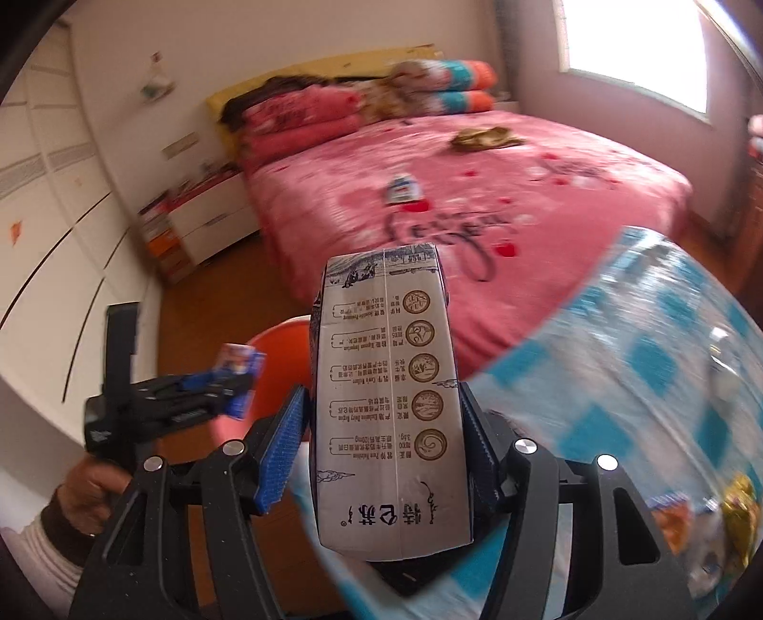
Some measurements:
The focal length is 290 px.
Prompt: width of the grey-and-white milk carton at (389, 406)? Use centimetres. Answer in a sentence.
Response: The grey-and-white milk carton at (389, 406) measures 5.3 centimetres across.

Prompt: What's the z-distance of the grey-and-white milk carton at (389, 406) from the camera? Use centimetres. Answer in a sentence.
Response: Seen from the camera, the grey-and-white milk carton at (389, 406) lies at a depth of 10.0 centimetres.

